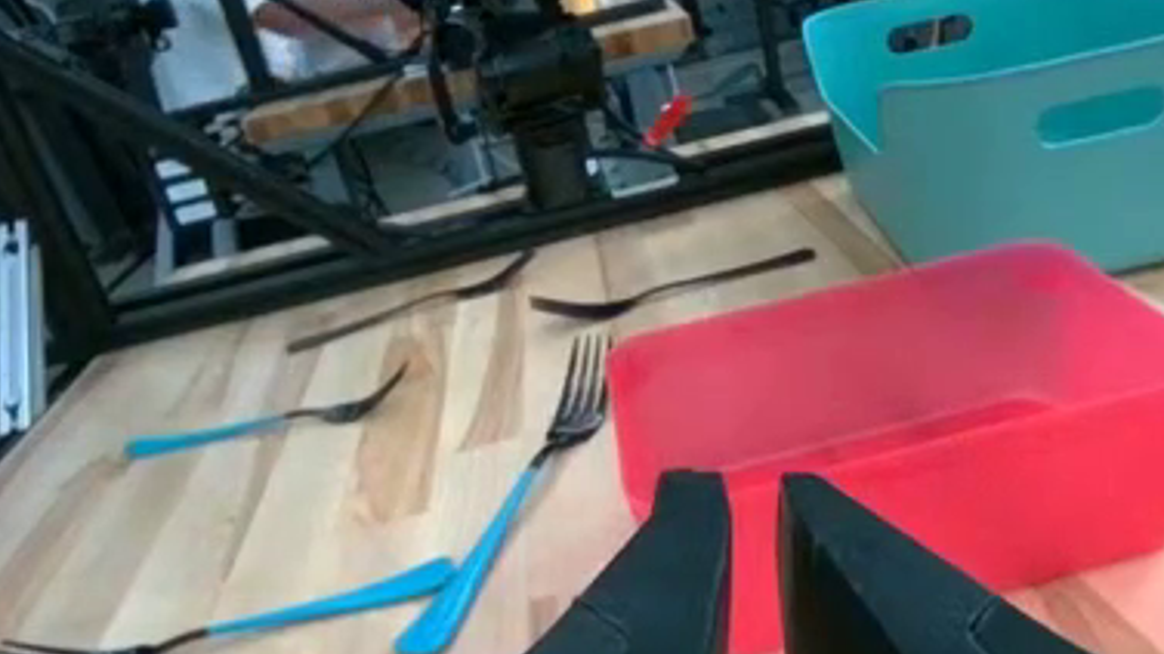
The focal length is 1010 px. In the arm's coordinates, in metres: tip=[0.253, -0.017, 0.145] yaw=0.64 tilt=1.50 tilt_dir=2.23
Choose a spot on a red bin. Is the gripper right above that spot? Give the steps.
Red bin: pixel (930, 408)
Spot straight below the gripper: below the image
Gap right in the image: about 0.067 m
Gap up in the image: about 0.283 m
Image right, in the arm's axes = (cos(yaw), sin(yaw)) = (cos(0.64), sin(0.64)) = (0.802, 0.597)
Image up, in the arm's axes = (-sin(yaw), cos(yaw)) = (-0.597, 0.802)
Move = gap right * image right + gap up * image up = 0.067 * (0.802, 0.597) + 0.283 * (-0.597, 0.802) = (-0.115, 0.267) m
Goal = tip + move = (0.253, -0.017) + (-0.115, 0.267) = (0.138, 0.250) m
Length of the move = sqrt((-0.115)^2 + 0.267^2) = 0.291 m
Lined up (within 0.02 m)? 0.291 >= 0.02, so no
